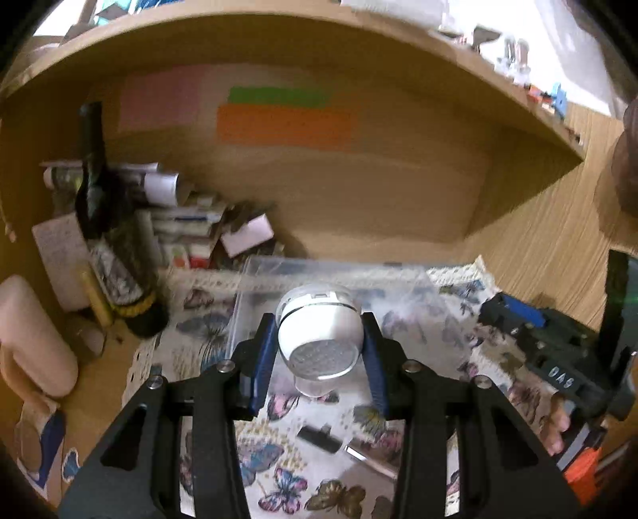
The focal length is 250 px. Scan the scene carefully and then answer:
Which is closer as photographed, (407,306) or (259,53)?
(259,53)

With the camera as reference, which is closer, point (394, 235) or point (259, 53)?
point (259, 53)

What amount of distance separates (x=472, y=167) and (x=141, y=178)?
1.807 feet

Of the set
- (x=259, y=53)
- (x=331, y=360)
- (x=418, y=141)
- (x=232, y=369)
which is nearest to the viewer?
(x=232, y=369)

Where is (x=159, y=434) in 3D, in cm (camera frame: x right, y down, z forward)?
(-4.4, 4.9, 4.3)

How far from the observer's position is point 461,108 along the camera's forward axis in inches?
12.79

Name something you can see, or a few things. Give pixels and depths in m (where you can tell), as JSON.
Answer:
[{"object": "butterfly cloth", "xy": [279, 471]}, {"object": "small black adapter", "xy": [319, 437], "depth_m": 0.200}, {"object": "dark bottle", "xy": [108, 224]}, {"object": "clear plastic box", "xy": [339, 276]}]

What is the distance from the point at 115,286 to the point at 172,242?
9.5 centimetres

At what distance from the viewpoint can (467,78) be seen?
14.1 centimetres

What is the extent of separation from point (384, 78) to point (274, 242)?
0.301m

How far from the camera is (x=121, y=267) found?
0.644 ft

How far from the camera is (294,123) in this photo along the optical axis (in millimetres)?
322

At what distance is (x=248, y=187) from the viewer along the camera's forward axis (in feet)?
1.206

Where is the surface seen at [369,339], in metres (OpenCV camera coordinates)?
(0.021, 0.034, 0.098)

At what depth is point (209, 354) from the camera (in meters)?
0.255

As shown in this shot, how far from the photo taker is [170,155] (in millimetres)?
306

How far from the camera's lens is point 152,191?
0.738 ft

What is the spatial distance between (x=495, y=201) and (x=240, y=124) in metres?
0.489
